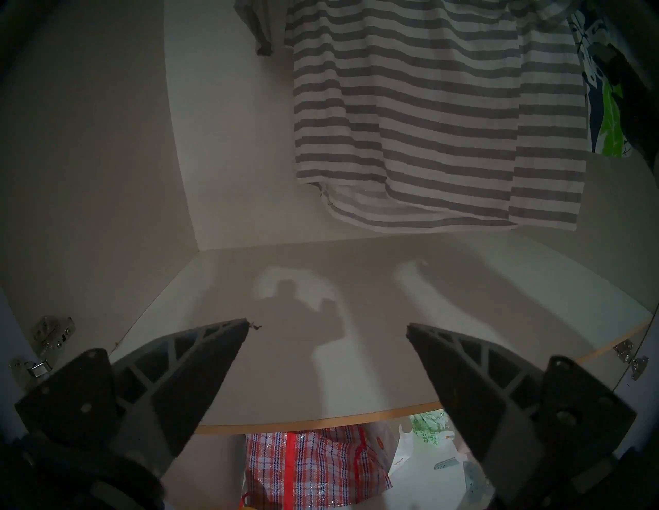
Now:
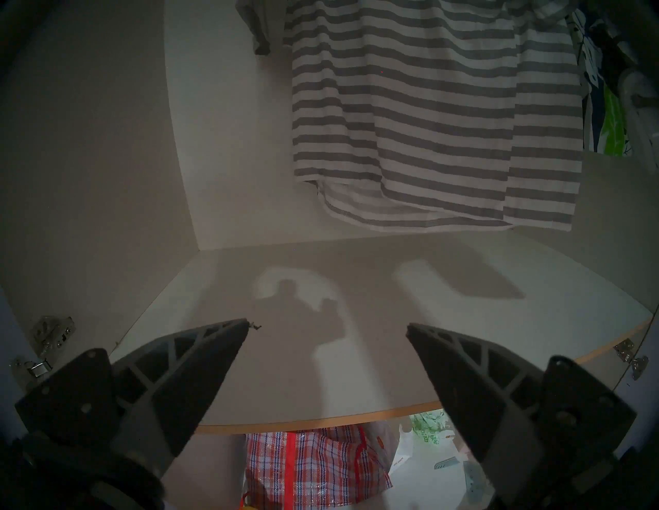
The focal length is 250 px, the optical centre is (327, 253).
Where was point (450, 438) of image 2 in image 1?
[450, 439]
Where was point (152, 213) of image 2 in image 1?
[152, 213]
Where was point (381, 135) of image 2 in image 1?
[385, 136]
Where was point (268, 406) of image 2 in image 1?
[268, 407]
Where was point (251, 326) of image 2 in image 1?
[251, 326]
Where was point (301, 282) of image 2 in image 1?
[301, 283]
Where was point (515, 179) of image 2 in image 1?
[520, 179]
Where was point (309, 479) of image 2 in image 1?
[309, 480]
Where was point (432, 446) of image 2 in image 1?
[432, 447]
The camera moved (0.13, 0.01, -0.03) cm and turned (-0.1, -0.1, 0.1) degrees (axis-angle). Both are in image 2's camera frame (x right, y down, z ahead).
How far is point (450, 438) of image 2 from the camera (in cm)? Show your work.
Same point in image 1: (450, 439)
Lens distortion: too large to triangulate
Depth ≈ 83.7 cm
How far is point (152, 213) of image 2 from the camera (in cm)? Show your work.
Same point in image 1: (152, 213)
Lens distortion: too large to triangulate
Depth ≈ 47.1 cm
